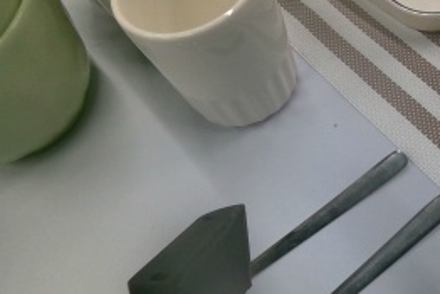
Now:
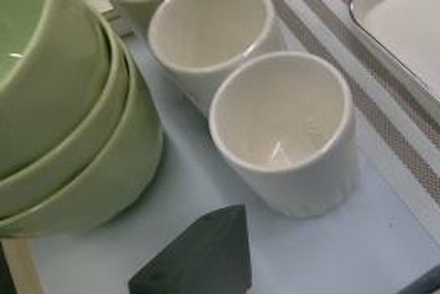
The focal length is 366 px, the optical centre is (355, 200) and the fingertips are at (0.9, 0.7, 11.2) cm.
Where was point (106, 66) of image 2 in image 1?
out of view
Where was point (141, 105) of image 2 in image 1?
[47, 9]
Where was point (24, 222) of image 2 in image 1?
out of view
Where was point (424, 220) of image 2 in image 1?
[371, 116]
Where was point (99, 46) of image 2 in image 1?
out of view
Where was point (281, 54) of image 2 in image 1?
out of view
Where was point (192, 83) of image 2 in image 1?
out of view
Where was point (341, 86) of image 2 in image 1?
out of view
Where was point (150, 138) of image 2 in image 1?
[68, 57]
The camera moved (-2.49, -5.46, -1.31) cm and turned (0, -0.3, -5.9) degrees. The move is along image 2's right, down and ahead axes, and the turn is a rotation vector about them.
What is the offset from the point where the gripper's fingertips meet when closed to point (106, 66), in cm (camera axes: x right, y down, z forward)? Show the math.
Same point in image 1: out of view, so can't triangulate
Depth ≈ 16.0 cm
Right of the camera = (x - centre x) · depth / focal length = (106 - 355) · 16.0 / 366 = -10.9 cm
Down from the camera = (y - centre y) · depth / focal length = (66 - 200) · 16.0 / 366 = -5.9 cm
Offset = (right, down, depth) - fingertips = (-10.9, -5.9, 16.0) - (0.9, 0.7, 11.2) = (-11.8, -6.6, 4.8) cm
If I closed now, would that point be between the fingertips? no
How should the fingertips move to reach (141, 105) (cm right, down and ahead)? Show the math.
Same point in image 1: (47, 9)
Lens distortion: small
With the camera's turn undone = (47, 9) rotated by (0, 0.3, 5.9) degrees = (71, -21)
Disparity in y = -21 - 105 = -126 px
Pixels from centre = -21 - 200 = -221 px
Depth = (focal length · move down - pixels from centre · move ahead) / disparity = (366 · (-5.46) - (-221) · (-1.31)) / (-126) = (-1998.36 - 289.51) / (-126) = -2287.87 / (-126) = 18.2 cm
Right of the camera = (x - centre x) · depth / focal length = (141 - 355) · 18.2 / 366 = -10.6 cm
Down from the camera = (y - centre y) · depth / focal length = (105 - 200) · 18.2 / 366 = -4.7 cm
Offset = (right, down, depth) - fingertips = (-10.6, -4.7, 18.2) - (0.9, 0.7, 11.2) = (-11.5, -5.4, 7.0) cm
If I closed now, would that point be between the fingertips? no
